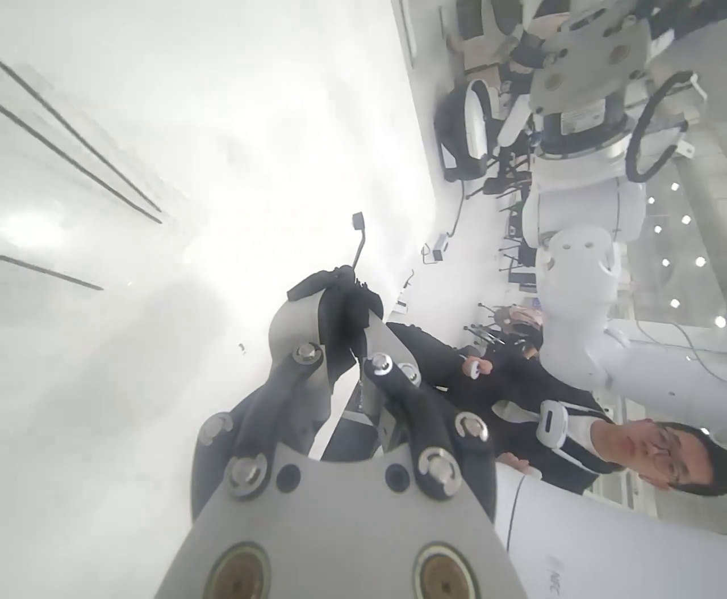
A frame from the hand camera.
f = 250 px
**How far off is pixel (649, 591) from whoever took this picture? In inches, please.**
Around 9.1 in.

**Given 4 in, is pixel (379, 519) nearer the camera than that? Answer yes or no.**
yes

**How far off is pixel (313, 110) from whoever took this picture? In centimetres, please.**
That's 29.3 cm.

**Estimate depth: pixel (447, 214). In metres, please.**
2.500 m.

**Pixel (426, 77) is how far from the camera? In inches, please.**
Looks like 73.7 in.

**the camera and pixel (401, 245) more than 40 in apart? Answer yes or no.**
no

